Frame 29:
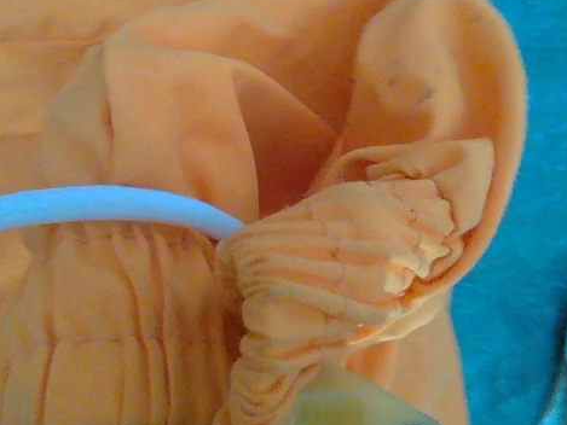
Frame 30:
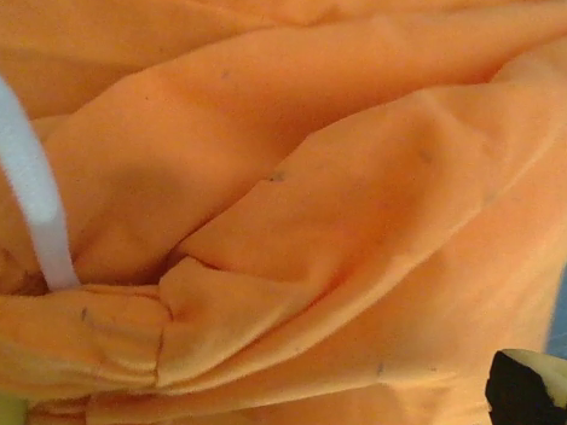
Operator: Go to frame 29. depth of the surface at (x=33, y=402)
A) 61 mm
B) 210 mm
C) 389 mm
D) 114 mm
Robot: A) 61 mm
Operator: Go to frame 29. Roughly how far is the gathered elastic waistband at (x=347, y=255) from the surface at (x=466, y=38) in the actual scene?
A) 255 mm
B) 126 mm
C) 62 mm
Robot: C) 62 mm
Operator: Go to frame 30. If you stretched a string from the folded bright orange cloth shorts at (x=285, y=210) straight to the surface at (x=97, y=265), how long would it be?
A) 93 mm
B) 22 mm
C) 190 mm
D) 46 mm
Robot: D) 46 mm
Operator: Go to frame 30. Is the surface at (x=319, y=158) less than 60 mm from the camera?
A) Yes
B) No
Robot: B) No
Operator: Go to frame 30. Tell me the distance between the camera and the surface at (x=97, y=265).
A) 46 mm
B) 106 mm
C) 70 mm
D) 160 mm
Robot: B) 106 mm
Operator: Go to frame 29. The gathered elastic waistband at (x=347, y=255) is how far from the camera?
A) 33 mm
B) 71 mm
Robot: B) 71 mm
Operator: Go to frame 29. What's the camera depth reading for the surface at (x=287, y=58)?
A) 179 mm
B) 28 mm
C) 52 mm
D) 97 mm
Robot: A) 179 mm
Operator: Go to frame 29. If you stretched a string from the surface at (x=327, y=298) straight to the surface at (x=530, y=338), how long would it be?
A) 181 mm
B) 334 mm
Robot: B) 334 mm
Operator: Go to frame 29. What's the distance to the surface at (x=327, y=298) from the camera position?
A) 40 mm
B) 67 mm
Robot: B) 67 mm
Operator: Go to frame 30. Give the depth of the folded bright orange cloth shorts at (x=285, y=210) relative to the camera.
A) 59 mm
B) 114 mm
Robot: B) 114 mm
